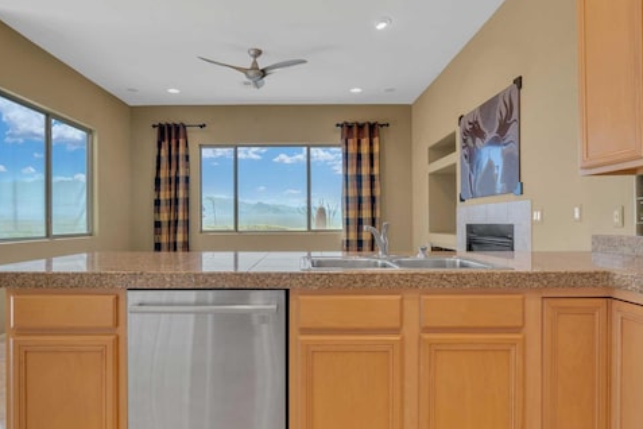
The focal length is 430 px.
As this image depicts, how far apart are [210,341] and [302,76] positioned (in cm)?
432

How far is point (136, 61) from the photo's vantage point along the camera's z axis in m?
4.75

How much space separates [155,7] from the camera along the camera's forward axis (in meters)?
3.59

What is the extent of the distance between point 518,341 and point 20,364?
177cm

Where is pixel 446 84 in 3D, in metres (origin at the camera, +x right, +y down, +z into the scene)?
(1.42, -1.47, 4.97)

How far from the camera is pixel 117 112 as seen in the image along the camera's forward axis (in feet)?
20.1

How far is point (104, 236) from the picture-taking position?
5.75m

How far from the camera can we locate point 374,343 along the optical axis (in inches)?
59.4

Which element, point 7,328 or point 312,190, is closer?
point 7,328

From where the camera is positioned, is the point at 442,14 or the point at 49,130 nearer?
the point at 442,14

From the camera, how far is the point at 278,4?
11.8 feet

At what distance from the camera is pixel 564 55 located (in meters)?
2.74

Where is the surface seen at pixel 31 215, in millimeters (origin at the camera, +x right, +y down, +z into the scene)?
(-3031, 12, 4392)

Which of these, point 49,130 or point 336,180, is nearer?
point 49,130

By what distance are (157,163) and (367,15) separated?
408 centimetres

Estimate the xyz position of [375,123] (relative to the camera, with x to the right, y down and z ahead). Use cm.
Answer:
(81, -136, 653)

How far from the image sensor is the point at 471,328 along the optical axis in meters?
1.51

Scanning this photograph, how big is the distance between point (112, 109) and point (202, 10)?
3031mm

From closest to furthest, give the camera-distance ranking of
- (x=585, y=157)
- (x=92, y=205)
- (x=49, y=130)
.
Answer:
1. (x=585, y=157)
2. (x=49, y=130)
3. (x=92, y=205)

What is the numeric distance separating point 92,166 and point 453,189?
485 cm

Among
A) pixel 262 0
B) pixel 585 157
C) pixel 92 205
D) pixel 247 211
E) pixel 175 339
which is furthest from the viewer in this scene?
pixel 247 211

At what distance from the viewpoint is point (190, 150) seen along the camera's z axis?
6541mm

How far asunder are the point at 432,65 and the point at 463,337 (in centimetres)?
413
